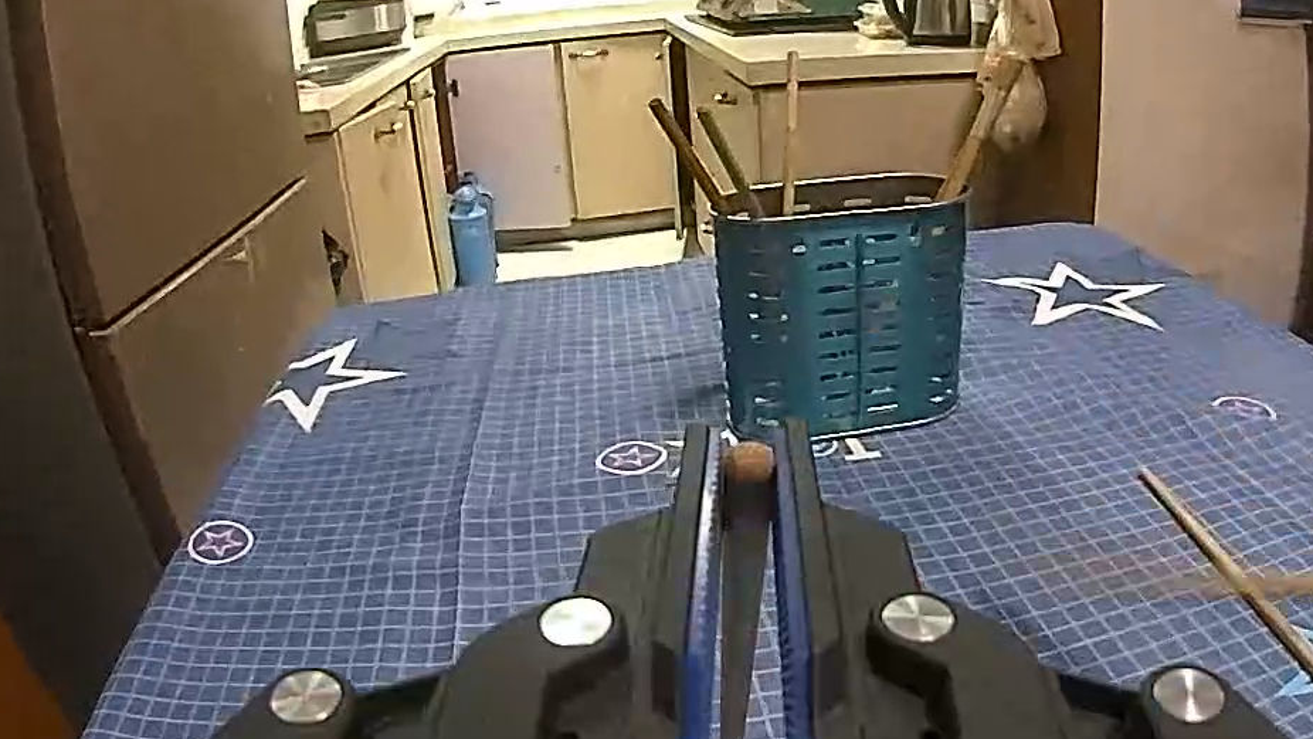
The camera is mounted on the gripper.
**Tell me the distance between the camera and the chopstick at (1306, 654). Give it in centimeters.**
29.1

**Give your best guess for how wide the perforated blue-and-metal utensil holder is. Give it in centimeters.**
14.3

